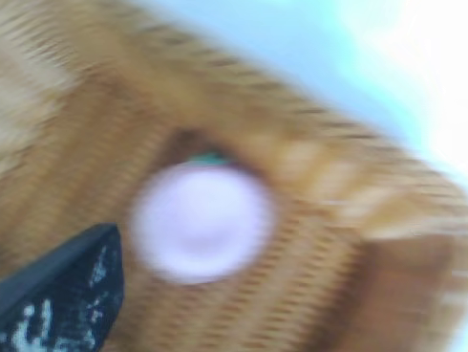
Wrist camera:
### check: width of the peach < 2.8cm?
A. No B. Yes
A

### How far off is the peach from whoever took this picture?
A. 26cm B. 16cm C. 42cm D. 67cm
A

